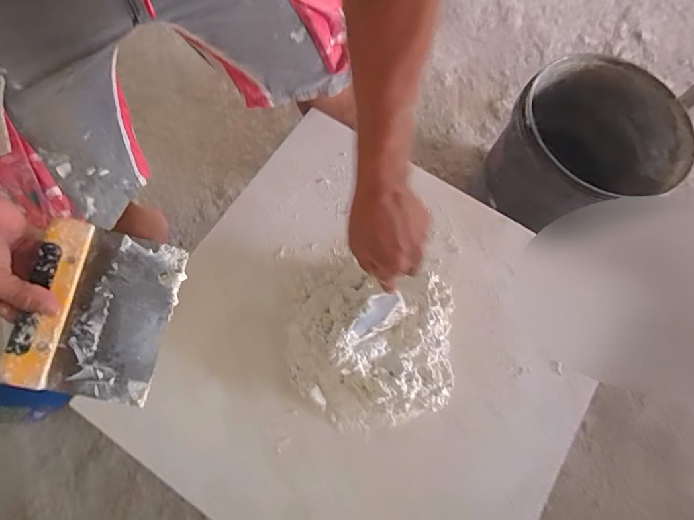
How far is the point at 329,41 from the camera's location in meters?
0.583

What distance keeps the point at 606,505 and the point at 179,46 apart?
153.2cm

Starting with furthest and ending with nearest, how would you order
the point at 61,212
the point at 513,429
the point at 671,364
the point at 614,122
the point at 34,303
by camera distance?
1. the point at 671,364
2. the point at 614,122
3. the point at 513,429
4. the point at 61,212
5. the point at 34,303

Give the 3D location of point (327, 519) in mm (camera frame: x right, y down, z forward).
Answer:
(-27, 338, 561)

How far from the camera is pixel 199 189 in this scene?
105.7cm

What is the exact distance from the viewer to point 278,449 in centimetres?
57.4

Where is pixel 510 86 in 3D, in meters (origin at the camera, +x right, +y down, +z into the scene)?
(0.468, -0.502, 1.279)

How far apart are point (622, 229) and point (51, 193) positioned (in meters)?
1.389

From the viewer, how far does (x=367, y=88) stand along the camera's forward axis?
1.185 feet

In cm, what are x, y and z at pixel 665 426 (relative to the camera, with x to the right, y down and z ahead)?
(69.0, 36.3, 99.0)

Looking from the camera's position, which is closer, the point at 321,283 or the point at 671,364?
the point at 321,283

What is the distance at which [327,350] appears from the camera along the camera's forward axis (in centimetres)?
55.0

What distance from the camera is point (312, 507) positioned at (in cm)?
56.2

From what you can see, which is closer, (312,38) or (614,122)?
(312,38)

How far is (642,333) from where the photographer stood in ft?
3.770

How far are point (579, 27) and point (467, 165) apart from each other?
661 mm

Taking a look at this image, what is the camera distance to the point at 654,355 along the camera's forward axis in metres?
1.094

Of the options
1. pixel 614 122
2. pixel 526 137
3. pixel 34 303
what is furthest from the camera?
pixel 614 122

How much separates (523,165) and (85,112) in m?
0.729

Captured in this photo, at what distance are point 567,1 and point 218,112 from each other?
1.165 metres

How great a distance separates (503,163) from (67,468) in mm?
1094

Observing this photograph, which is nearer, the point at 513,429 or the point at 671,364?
the point at 513,429

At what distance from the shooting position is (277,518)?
0.533 meters
